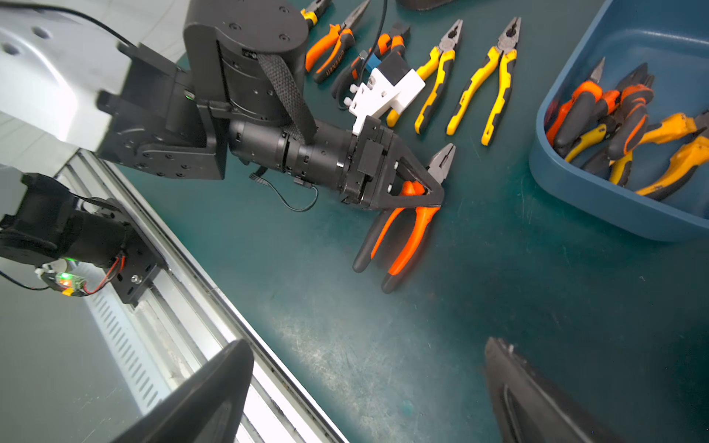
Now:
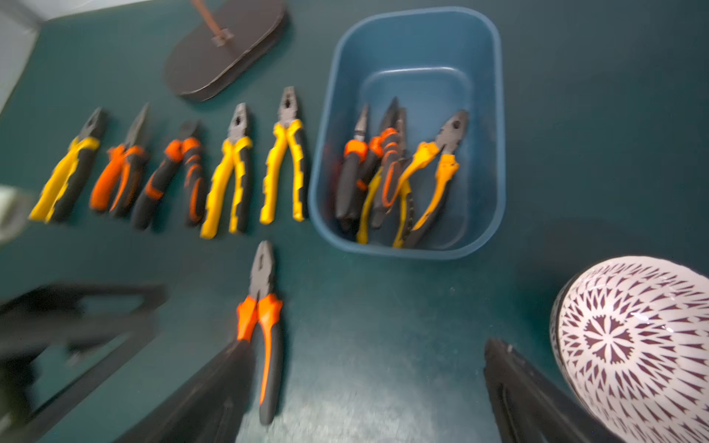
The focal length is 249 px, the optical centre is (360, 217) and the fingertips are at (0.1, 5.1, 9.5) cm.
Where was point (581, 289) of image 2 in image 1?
out of view
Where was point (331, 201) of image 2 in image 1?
[551, 128]
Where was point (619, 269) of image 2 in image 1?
out of view
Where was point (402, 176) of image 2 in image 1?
[641, 137]
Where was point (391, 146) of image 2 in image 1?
[642, 101]
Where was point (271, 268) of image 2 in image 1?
[447, 172]
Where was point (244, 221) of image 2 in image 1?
[426, 124]
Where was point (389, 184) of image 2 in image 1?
[634, 134]
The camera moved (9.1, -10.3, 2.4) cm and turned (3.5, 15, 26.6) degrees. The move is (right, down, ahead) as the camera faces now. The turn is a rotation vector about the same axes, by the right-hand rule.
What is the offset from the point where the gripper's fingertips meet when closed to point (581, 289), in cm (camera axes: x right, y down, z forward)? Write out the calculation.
Match in image 1: out of view, so can't triangulate
Depth ≈ 19.1 cm
Right of the camera ≈ 17.0 cm
Down from the camera ≈ 5.3 cm
From the fingertips = (right, down, depth) - fingertips = (17.0, 5.3, 19.1) - (0.1, 5.1, 9.5) = (16.9, 0.2, 9.6) cm
Between the fingers? no
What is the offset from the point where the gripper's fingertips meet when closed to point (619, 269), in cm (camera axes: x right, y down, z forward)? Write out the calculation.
Match in image 1: out of view, so can't triangulate
Depth ≈ 18.6 cm
Right of the camera ≈ 19.4 cm
Down from the camera ≈ 3.7 cm
From the fingertips = (right, down, depth) - fingertips = (19.4, 3.7, 18.6) - (0.1, 5.1, 9.5) = (19.3, -1.4, 9.1) cm
Between the fingers? no
